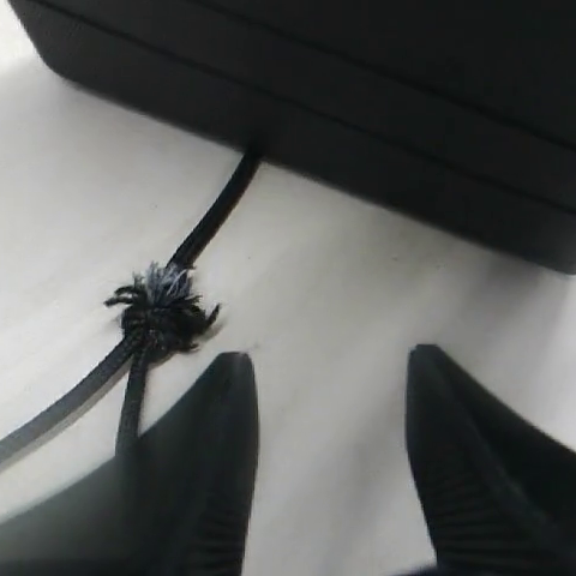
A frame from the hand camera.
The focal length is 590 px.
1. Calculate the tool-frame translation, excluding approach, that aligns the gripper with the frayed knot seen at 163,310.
left 6.5 cm, then down 2.6 cm
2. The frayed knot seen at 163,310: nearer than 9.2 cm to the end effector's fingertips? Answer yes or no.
no
